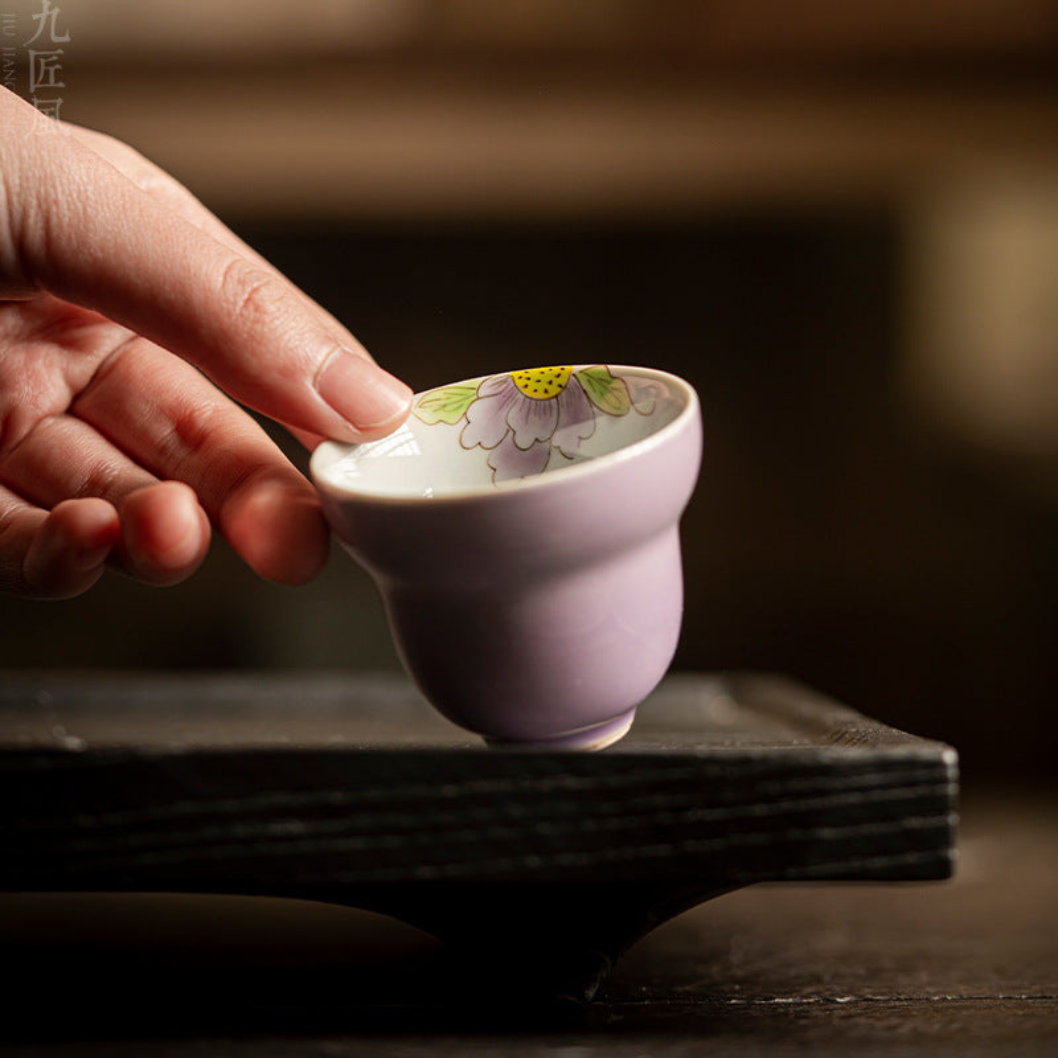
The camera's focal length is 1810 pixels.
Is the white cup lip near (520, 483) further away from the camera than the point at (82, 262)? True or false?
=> False
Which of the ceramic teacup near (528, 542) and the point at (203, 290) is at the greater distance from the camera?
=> It's the point at (203, 290).
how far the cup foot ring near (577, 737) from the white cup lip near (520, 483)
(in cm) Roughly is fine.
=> Somewhere around 5 cm.
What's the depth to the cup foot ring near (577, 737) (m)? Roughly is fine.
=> 0.30 m or so.
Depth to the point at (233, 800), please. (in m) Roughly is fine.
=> About 0.26 m from the camera.
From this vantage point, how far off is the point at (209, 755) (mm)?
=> Looks like 261 mm.
